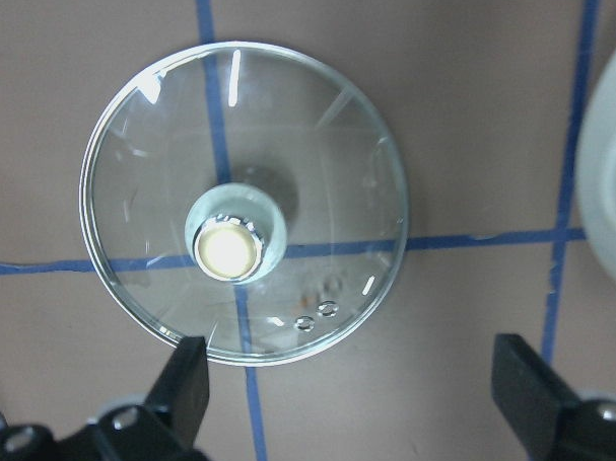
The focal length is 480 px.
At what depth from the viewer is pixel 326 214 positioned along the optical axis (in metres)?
0.341

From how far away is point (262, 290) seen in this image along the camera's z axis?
0.364 meters

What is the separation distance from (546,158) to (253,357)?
26.2cm

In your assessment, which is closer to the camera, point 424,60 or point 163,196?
point 424,60

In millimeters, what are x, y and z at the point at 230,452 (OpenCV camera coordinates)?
(-68, 196, 418)

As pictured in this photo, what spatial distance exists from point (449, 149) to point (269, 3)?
15.0 cm

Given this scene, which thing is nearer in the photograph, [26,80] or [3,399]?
[26,80]

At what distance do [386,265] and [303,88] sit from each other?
0.140 m

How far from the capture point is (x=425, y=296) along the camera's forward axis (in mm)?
358

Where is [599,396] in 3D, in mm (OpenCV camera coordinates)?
(234, 134, 376)

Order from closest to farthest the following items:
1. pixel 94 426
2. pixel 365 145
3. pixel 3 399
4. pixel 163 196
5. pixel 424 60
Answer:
pixel 94 426
pixel 424 60
pixel 365 145
pixel 163 196
pixel 3 399

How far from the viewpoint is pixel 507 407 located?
13.2 centimetres

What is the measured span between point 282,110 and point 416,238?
13.1 cm

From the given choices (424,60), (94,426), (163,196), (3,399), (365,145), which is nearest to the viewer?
(94,426)

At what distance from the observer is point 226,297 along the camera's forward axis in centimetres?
36.8

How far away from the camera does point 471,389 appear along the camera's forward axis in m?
0.382

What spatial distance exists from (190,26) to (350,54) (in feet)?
0.343

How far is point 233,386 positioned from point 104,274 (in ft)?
0.454

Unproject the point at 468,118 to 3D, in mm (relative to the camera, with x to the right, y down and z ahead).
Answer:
(106, -75, 313)

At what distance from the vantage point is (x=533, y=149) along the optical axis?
1.037 feet

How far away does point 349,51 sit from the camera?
0.304m

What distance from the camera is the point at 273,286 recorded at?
363 mm

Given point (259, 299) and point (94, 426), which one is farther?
point (259, 299)
